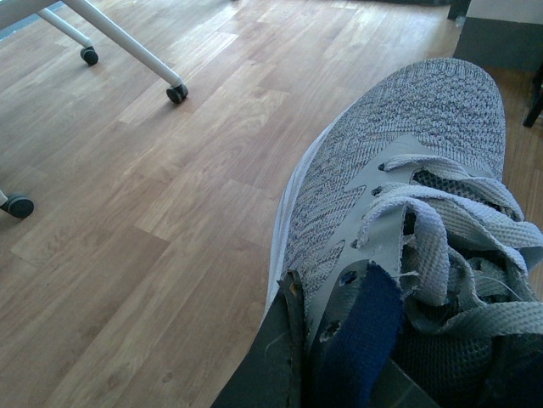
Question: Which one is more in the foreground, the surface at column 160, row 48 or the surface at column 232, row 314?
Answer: The surface at column 232, row 314 is closer to the camera.

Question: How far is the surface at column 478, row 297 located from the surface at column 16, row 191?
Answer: Looks like 104.7 centimeters.

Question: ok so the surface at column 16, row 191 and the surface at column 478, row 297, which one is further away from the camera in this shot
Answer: The surface at column 16, row 191 lies farther out.

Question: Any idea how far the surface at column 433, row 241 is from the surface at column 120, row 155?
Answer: It comes to 92.0 centimeters.

